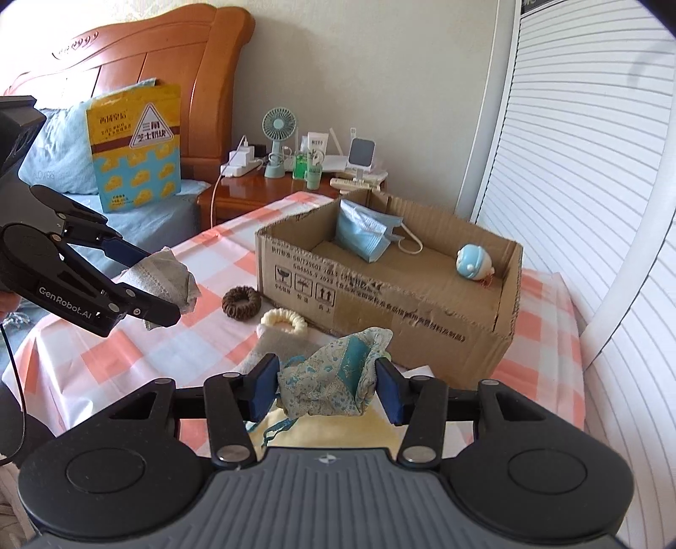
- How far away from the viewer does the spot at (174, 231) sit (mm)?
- 700 millimetres.
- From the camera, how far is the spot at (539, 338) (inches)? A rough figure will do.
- 13 inches.
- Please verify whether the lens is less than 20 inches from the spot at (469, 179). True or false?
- False.
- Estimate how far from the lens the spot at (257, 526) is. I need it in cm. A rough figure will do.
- 4 centimetres.
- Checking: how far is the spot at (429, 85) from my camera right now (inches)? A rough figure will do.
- 33 inches.
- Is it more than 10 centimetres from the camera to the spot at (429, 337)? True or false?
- True.
